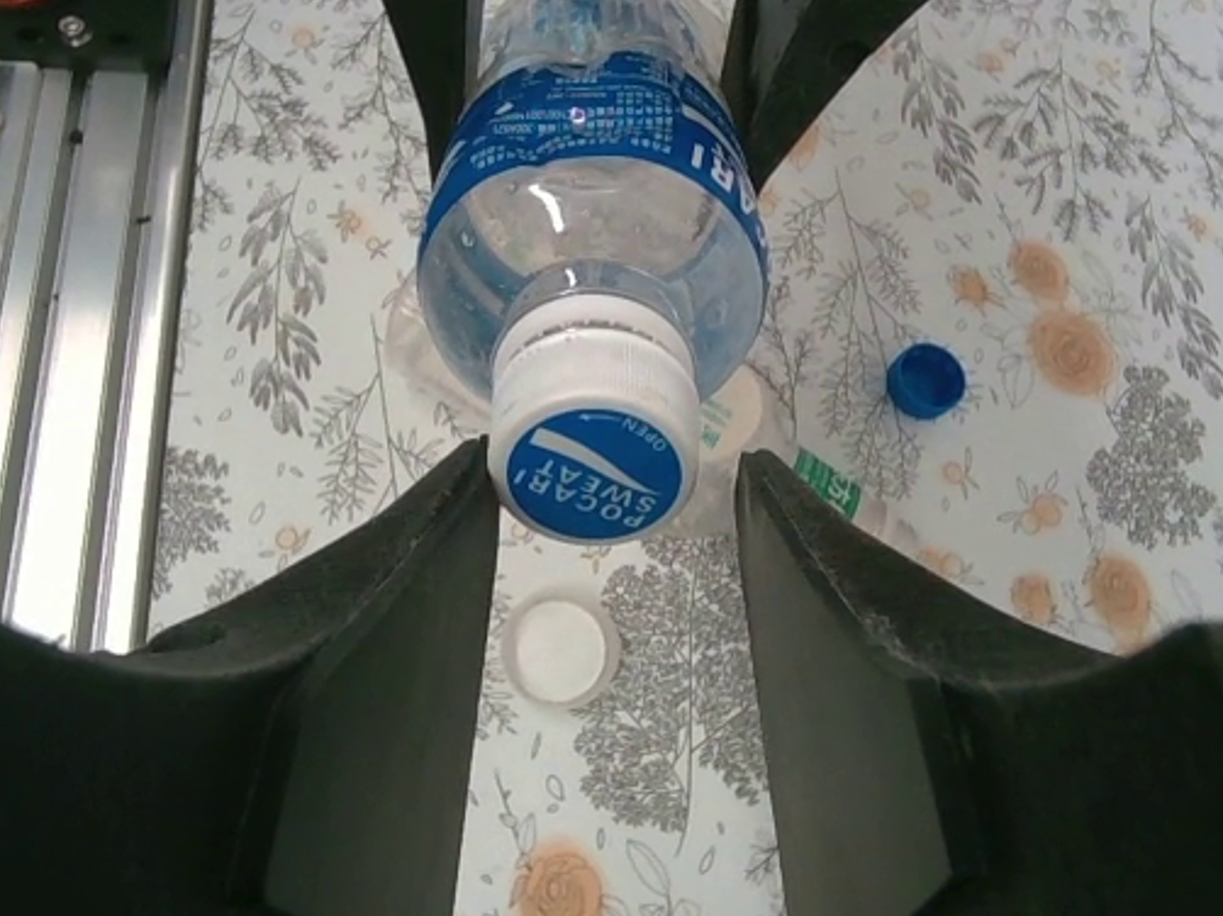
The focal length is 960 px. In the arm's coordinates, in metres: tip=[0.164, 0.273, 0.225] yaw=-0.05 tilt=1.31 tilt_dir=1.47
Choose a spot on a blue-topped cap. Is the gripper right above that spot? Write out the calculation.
Blue-topped cap: at (588, 456)
Where the gripper would land: (617, 470)
Gap right in the image ≈ -0.008 m
Gap up in the image ≈ -0.004 m
Image right, in the arm's axes = (cos(yaw), sin(yaw)) = (cos(-0.05), sin(-0.05)) = (0.999, -0.050)
Image up, in the arm's axes = (-sin(yaw), cos(yaw)) = (0.050, 0.999)
Move = gap right × image right + gap up × image up = -0.008 × (0.999, -0.050) + (-0.004) × (0.050, 0.999) = (-0.008, -0.004) m
New position = tip + move = (0.164, 0.273) + (-0.008, -0.004) = (0.156, 0.269) m
Length of the move = √((-0.008)² + (-0.004)²) = 0.009 m
Lined up (within 0.02 m)? 0.009 < 0.02, so yes
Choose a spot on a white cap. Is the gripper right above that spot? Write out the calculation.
White cap: at (556, 646)
Where the gripper would land: (617, 470)
Gap right in the image ≈ 0.014 m (measured parallel to the ground, though from here the point appears left of the landing spot)
Gap up in the image ≈ 0.003 m
Image right, in the arm's axes = (cos(yaw), sin(yaw)) = (cos(-0.05), sin(-0.05)) = (0.999, -0.050)
Image up, in the arm's axes = (-sin(yaw), cos(yaw)) = (0.050, 0.999)
Move = gap right × image right + gap up × image up = 0.014 × (0.999, -0.050) + 0.003 × (0.050, 0.999) = (0.014, 0.002) m
New position = tip + move = (0.164, 0.273) + (0.014, 0.002) = (0.178, 0.275) m
Length of the move = √(0.014² + 0.002²) = 0.014 m
Lined up (within 0.02 m)? 0.014 < 0.02, so yes
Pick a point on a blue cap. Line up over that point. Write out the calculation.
Blue cap: at (922, 378)
Where the gripper would land: (617, 470)
Gap right in the image ≈ 0.165 m
Gap up in the image ≈ 0.115 m
Image right, in the arm's axes = (cos(yaw), sin(yaw)) = (cos(-0.05), sin(-0.05)) = (0.999, -0.050)
Image up, in the arm's axes = (-sin(yaw), cos(yaw)) = (0.050, 0.999)
Move = gap right × image right + gap up × image up = 0.165 × (0.999, -0.050) + 0.115 × (0.050, 0.999) = (0.171, 0.107) m
New position = tip + move = (0.164, 0.273) + (0.171, 0.107) = (0.335, 0.380) m
Length of the move = √(0.171² + 0.107²) = 0.202 m
Lined up to begin with (within 0.02 m)? 0.202 ≥ 0.02, so no
